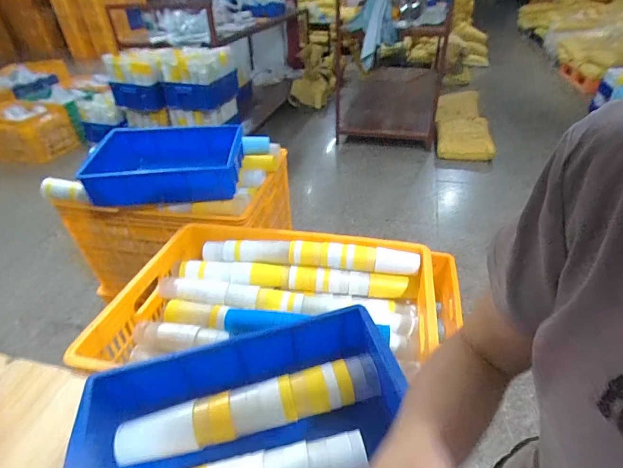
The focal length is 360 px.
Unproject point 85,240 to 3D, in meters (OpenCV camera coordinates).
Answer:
(-0.751, 0.021, 1.206)

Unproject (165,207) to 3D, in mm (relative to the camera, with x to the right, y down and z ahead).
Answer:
(-417, -76, 1035)

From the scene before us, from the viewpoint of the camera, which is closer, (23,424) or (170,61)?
(23,424)

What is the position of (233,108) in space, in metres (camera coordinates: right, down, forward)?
(-0.550, -0.878, 2.540)

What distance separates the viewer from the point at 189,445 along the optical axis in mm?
486

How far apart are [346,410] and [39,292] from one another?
82.22 inches

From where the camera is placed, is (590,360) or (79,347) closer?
(590,360)

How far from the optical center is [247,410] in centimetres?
50.0

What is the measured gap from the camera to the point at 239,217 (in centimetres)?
102.5

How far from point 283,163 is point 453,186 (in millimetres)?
1763

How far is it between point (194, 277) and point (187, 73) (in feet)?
6.691

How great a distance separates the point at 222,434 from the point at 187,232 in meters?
0.571

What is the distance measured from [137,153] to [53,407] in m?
0.773

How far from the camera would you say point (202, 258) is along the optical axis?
3.124 ft

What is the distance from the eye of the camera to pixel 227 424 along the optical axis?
493mm

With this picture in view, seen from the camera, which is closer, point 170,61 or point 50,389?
point 50,389

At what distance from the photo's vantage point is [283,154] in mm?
1313

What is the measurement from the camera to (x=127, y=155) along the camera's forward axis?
1120mm

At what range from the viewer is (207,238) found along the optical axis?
3.139 feet

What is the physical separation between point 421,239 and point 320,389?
177.0cm

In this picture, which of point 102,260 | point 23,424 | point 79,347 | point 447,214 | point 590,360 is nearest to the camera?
point 590,360

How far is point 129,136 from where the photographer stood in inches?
45.06

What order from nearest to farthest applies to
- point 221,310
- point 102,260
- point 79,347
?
1. point 79,347
2. point 221,310
3. point 102,260
